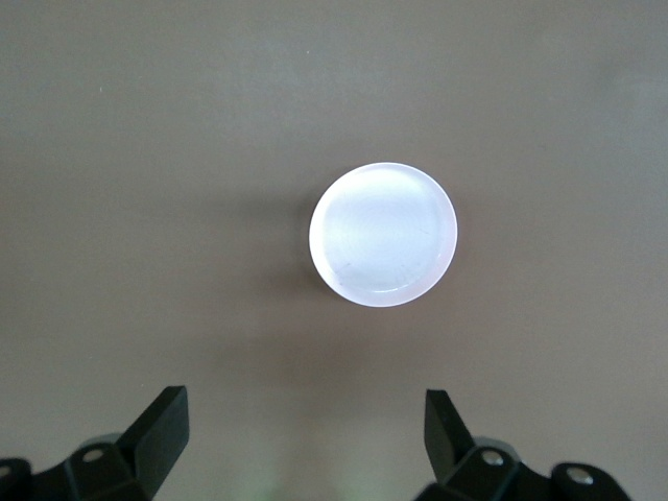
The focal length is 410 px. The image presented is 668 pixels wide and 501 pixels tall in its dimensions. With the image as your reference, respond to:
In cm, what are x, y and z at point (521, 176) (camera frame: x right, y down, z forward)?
(23.4, -9.6, 51.0)

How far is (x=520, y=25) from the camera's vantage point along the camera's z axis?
1.514 feet

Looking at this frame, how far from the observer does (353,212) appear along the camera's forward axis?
50.8 centimetres

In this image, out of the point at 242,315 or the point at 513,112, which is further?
the point at 242,315

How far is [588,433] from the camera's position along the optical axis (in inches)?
24.62

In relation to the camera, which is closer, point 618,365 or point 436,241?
point 436,241

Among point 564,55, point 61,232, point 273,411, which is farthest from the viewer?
point 273,411

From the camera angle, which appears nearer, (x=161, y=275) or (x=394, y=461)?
(x=161, y=275)

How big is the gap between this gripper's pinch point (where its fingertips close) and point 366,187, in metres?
0.37

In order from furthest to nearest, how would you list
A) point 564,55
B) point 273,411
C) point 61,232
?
point 273,411
point 61,232
point 564,55

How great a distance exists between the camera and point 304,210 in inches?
20.08

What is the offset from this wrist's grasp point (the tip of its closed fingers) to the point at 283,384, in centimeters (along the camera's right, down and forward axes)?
(-6.5, 13.0, 41.5)

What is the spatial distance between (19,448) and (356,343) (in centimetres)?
51.8

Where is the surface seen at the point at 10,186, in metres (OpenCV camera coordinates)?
(-0.395, -0.080, 0.486)

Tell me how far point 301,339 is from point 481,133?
14.05 inches

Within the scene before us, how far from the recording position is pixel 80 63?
17.81 inches

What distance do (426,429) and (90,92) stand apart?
0.51 meters

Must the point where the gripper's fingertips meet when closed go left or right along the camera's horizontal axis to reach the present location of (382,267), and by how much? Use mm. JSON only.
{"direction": "right", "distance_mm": 71}

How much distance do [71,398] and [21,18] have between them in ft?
1.58

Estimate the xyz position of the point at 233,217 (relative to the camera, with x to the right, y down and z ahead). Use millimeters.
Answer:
(-130, -44, 509)

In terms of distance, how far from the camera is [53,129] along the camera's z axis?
1.543ft

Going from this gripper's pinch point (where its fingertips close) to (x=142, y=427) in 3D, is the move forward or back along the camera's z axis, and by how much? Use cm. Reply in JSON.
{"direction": "back", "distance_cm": 4.3}

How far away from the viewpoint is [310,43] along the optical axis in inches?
18.00

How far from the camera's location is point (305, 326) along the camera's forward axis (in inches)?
21.82

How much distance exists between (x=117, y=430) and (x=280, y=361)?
0.27 metres

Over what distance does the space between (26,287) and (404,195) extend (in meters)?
0.50

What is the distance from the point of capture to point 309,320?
1.812 feet
